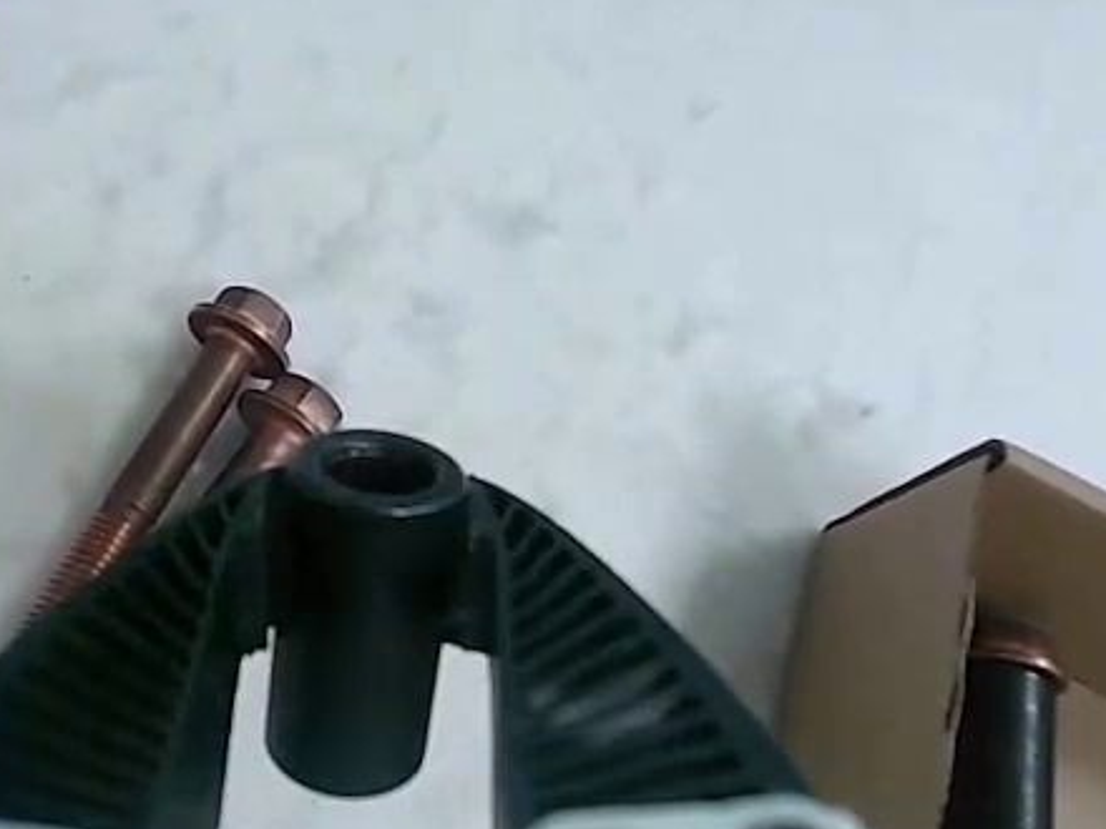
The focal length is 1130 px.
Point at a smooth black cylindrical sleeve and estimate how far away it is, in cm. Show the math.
Pixel: (360, 609)
Edge pixels: (359, 795), (382, 432)
Span in pixels = √((382 - 359)² + (795 - 432)²) = 364 px
True span ≈ 4.3 cm
Distance from the camera = focal length · true span / span in pixels = 1130 · 4.3 / 364 = 13.3 cm
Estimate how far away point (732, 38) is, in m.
0.300
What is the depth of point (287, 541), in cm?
12.8
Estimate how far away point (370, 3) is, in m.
0.269
